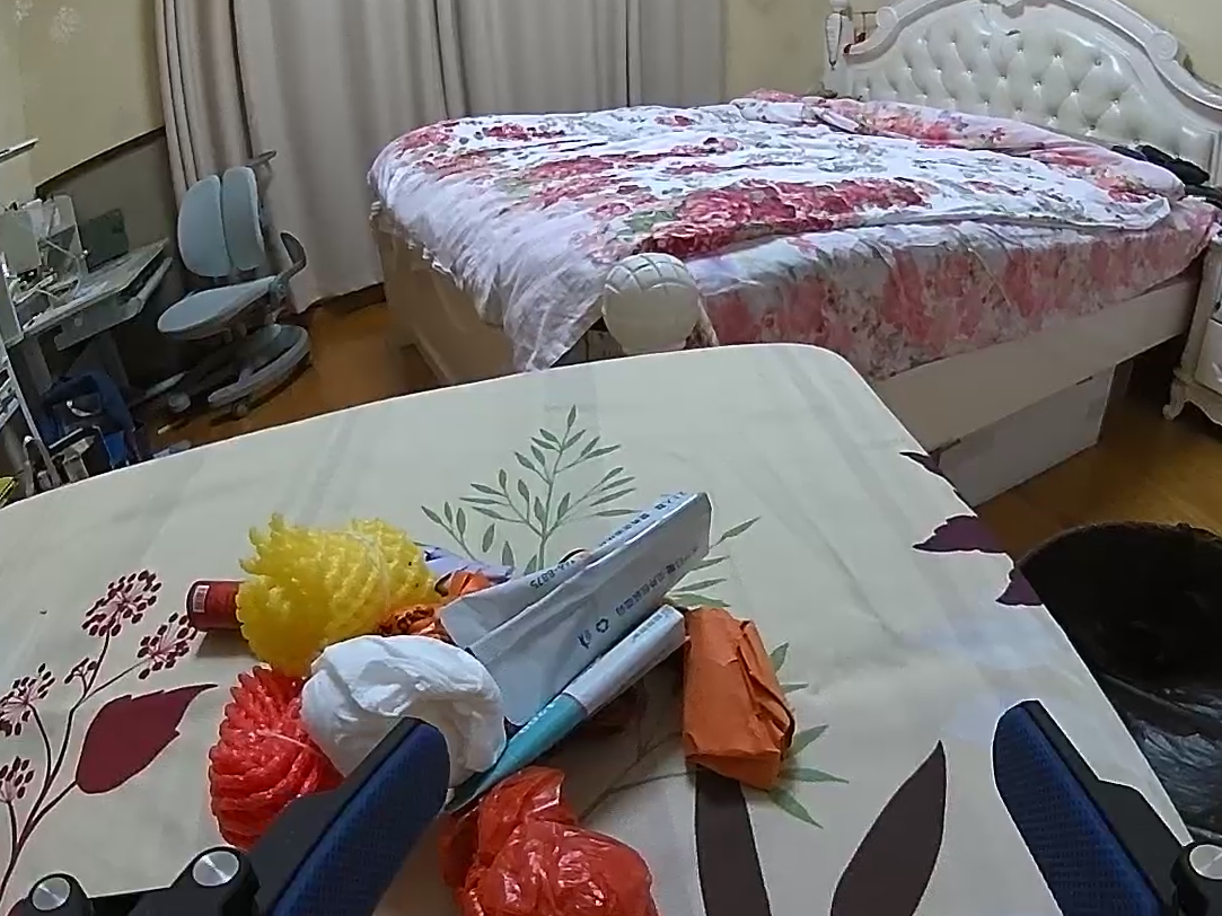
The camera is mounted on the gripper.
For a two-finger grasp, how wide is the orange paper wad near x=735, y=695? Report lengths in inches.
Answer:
1.3
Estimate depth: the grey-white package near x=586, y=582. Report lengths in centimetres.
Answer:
20.8
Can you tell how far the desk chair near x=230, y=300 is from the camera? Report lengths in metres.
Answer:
1.765
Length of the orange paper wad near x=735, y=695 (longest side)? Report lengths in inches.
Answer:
2.0
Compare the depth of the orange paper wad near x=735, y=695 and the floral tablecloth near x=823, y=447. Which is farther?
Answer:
floral tablecloth
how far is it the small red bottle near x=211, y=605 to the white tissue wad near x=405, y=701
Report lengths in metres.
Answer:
0.165
